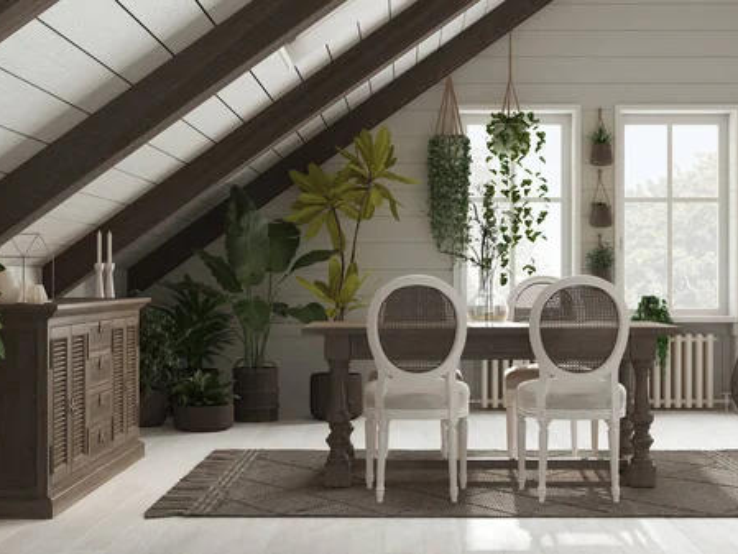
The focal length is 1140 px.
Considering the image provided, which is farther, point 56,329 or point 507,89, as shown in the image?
point 507,89

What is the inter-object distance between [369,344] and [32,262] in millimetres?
2022

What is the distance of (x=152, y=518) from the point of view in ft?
15.4

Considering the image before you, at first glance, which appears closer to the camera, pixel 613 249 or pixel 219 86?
pixel 219 86

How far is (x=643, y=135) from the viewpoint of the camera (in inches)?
337

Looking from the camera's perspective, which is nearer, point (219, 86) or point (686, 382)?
point (219, 86)

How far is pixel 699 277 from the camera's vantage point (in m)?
8.54

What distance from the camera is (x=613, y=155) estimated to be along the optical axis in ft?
27.5

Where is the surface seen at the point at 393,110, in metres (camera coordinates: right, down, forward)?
(0.18, -1.22, 8.38)

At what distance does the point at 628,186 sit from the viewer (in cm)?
854

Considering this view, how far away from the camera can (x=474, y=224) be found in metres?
8.56

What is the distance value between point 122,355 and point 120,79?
6.26ft

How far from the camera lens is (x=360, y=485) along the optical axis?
212 inches

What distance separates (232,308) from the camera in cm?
815

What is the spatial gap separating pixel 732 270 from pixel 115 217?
4.60 m

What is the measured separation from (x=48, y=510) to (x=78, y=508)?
22cm

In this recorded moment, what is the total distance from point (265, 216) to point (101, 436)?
124 inches

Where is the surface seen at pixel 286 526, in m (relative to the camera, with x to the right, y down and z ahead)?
(-0.33, 0.99, 4.55)

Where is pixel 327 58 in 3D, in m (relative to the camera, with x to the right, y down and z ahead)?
(-0.23, -1.21, 6.32)

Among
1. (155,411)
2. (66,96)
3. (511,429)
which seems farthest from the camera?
(155,411)

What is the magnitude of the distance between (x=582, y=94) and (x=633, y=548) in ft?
16.1

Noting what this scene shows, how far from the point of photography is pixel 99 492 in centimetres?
528

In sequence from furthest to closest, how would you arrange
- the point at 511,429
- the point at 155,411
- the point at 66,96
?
1. the point at 155,411
2. the point at 511,429
3. the point at 66,96
